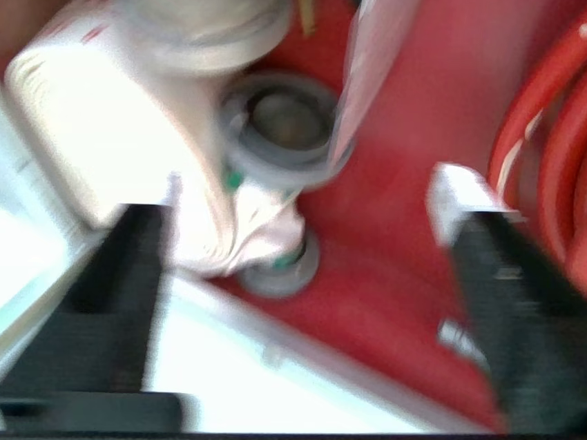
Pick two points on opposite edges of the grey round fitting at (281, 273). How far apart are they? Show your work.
Actual size ≈ 9.7 cm
Edge pixels: (251, 293), (319, 250)
Size in the image = sqrt((319 - 251)^2 + (293 - 250)^2) = 80 px
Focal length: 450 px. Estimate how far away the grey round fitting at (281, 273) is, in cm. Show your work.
Depth = focal length * actual size / size in the image = 450 * 9.7 / 80 = 54.6 cm
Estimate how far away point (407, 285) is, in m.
0.544
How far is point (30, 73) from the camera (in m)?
0.325
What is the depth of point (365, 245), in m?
0.540
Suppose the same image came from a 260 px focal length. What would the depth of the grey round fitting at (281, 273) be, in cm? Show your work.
Depth = focal length * actual size / size in the image = 260 * 9.7 / 80 = 31.5 cm
